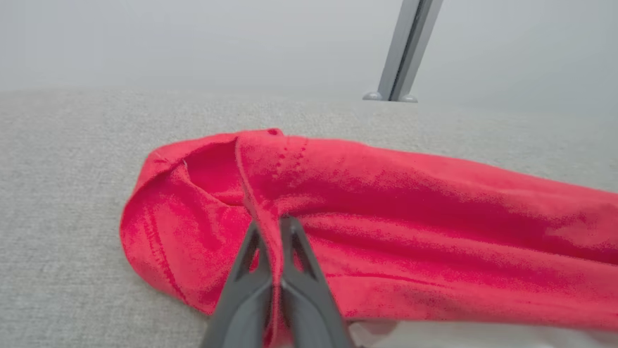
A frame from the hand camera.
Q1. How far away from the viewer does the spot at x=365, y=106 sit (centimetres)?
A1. 35.7 cm

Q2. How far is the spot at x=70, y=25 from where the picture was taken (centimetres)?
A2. 57.4 cm

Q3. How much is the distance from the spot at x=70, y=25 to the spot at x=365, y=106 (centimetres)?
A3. 54.9 cm

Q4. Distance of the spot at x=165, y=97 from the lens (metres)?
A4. 0.327 m

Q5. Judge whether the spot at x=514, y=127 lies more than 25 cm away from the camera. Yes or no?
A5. yes

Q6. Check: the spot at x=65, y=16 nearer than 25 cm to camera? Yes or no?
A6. no

